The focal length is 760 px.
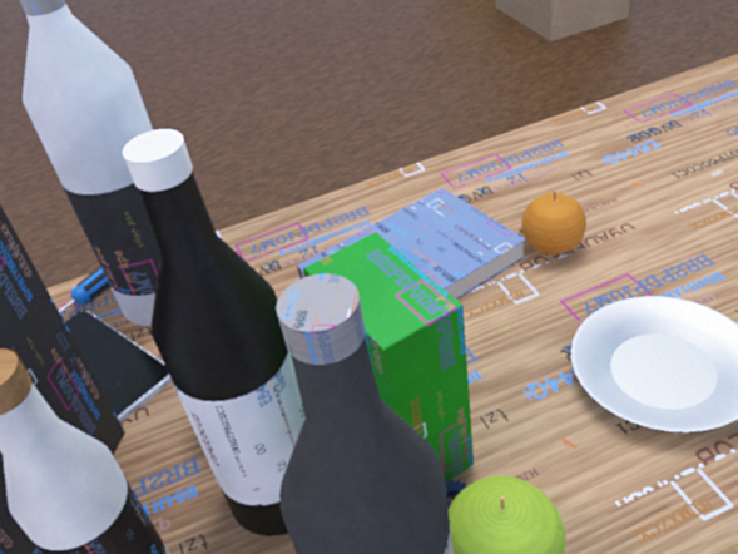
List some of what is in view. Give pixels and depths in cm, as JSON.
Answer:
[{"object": "bottle", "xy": [63, 480], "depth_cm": 40.2}, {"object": "plate", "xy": [668, 364], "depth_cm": 60.7}]

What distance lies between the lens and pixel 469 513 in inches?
18.15

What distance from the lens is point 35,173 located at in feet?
8.71

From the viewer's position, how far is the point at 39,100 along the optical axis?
0.58m

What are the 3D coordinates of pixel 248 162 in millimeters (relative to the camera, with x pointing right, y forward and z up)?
(-401, 2523, 383)

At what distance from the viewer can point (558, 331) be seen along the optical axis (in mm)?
654

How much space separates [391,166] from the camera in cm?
239.2

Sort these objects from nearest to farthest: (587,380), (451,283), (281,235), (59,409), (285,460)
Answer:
(285,460), (59,409), (587,380), (451,283), (281,235)

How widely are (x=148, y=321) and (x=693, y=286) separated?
1.652ft

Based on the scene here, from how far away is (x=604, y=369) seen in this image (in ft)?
1.99

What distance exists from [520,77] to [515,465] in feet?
7.76

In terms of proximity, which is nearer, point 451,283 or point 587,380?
point 587,380

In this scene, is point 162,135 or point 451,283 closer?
point 162,135

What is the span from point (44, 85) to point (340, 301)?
416 millimetres

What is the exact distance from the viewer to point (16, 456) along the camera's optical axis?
0.39 metres

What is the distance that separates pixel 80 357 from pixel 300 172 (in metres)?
1.91

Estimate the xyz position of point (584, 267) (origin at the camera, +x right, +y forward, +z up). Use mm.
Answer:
(202, 711, 9)

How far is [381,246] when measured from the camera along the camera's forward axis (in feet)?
1.67
